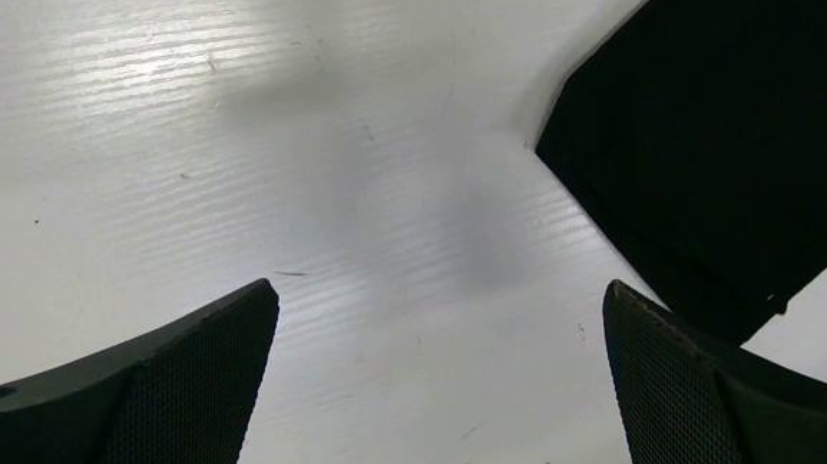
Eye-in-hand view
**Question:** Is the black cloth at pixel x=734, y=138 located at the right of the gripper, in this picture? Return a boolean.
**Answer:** True

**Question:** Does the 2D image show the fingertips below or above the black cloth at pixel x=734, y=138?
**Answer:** Below

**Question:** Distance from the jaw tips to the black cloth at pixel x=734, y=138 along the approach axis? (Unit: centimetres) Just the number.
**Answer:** 12.0

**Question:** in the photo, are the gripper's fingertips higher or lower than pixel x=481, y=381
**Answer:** Higher

